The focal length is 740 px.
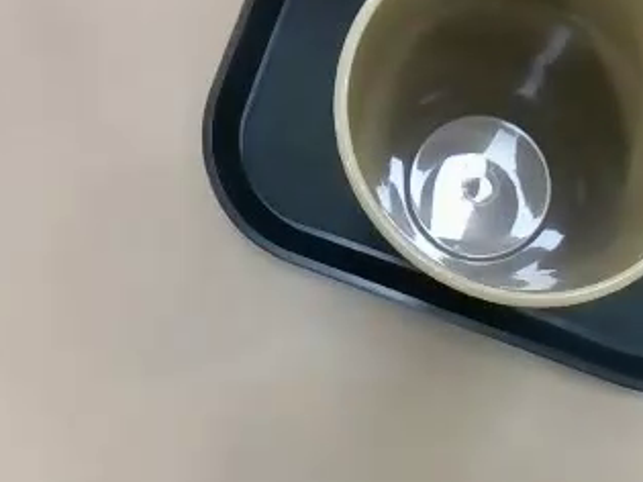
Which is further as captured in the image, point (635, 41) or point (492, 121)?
point (492, 121)

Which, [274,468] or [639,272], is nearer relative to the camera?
[639,272]

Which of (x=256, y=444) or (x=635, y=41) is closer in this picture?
(x=635, y=41)

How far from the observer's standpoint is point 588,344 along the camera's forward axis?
30.2cm

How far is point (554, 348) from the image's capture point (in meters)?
0.30

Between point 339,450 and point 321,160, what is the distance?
127 mm

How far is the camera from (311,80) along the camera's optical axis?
321mm

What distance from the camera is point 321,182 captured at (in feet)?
1.04

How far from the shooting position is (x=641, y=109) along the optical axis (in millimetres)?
197

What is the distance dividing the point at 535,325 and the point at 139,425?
184 millimetres

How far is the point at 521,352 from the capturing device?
0.31m

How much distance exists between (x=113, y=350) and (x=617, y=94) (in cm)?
24.1

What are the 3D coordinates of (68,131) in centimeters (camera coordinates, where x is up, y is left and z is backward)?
(5.4, 12.0, -33.9)

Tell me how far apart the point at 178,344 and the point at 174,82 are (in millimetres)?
120

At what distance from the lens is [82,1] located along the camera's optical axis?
0.34m

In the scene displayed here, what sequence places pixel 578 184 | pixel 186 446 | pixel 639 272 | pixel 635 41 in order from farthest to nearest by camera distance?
1. pixel 186 446
2. pixel 578 184
3. pixel 635 41
4. pixel 639 272

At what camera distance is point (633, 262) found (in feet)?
0.51

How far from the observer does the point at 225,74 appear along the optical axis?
315 mm

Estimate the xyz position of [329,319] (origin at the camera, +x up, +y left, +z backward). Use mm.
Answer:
(-34, -4, -321)

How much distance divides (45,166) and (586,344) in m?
0.26

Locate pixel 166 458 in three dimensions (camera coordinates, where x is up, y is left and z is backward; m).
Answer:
(-0.100, 0.071, -0.325)

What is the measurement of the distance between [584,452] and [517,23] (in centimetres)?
19.0

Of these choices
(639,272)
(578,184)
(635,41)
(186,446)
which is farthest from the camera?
(186,446)
